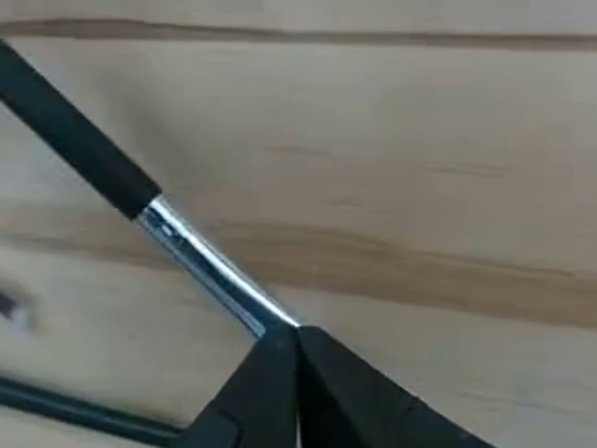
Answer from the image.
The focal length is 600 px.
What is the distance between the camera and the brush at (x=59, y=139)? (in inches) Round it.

4 inches

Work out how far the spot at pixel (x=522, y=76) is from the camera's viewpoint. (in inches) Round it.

4 inches

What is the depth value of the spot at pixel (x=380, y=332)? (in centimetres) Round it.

11 centimetres

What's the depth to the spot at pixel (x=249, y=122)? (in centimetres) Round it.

11 centimetres

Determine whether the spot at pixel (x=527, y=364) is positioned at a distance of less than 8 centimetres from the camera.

no

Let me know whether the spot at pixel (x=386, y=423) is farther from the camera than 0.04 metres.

yes

